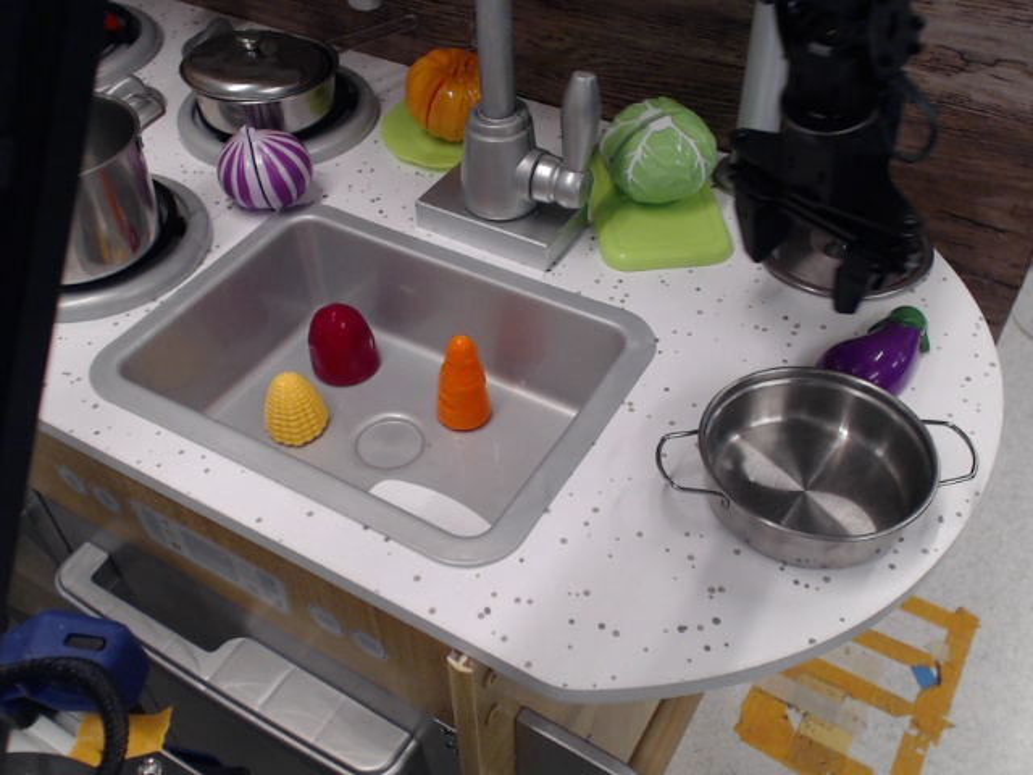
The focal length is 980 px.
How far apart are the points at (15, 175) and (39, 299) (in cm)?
2.1
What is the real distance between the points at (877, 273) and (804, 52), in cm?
11.1
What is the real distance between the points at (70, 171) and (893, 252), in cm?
37.1
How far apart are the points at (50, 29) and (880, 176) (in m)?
0.38
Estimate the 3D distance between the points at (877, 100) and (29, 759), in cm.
38.0
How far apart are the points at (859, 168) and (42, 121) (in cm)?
36.9
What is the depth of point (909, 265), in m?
0.44
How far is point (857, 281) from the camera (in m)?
0.45
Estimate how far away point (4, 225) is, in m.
0.15
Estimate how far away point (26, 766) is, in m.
0.26
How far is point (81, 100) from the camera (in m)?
0.15
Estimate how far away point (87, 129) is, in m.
0.15
